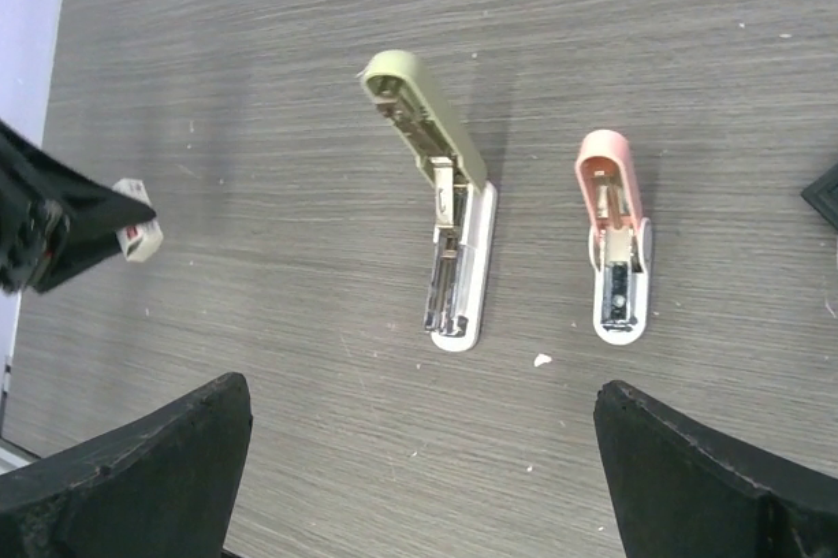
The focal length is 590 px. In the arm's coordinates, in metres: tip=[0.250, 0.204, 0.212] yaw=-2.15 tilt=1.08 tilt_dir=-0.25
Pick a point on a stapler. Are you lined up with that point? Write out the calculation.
Stapler: at (398, 81)
Going straight down, the gripper lands at: (613, 390)
Error right in the image ≈ -0.064 m
Error up in the image ≈ 0.141 m
Image right, in the arm's axes = (cos(yaw), sin(yaw)) = (cos(-2.15), sin(-2.15)) = (-0.547, -0.837)
Image up, in the arm's axes = (-sin(yaw), cos(yaw)) = (0.837, -0.547)
Move = error right × image right + error up × image up = -0.064 × (-0.547, -0.837) + 0.141 × (0.837, -0.547) = (0.153, -0.024) m
Target = tip + move = (0.250, 0.204) + (0.153, -0.024) = (0.403, 0.180) m
Distance to move = √(0.153² + (-0.024)²) = 0.155 m
Lined up (within 0.02 m)? 0.155 ≥ 0.02, so no
